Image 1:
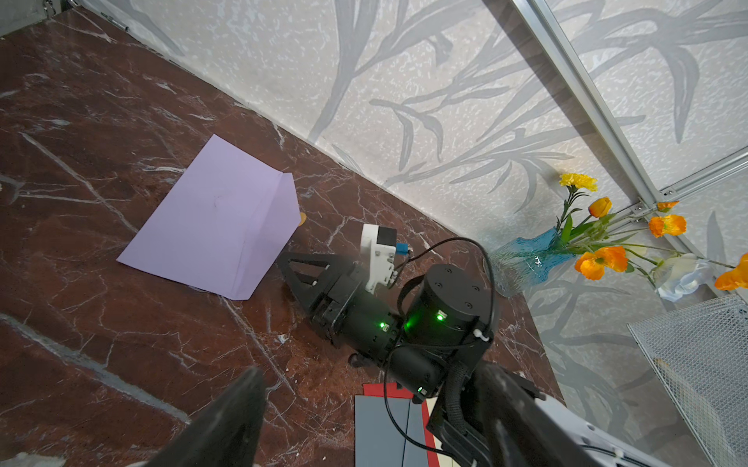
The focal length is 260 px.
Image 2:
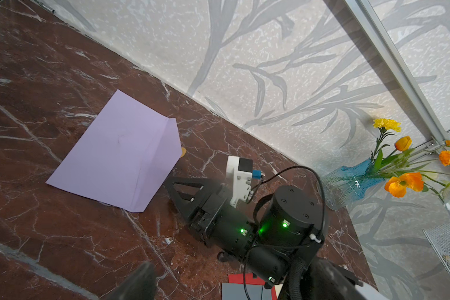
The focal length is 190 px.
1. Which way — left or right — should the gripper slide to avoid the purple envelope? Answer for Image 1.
Right
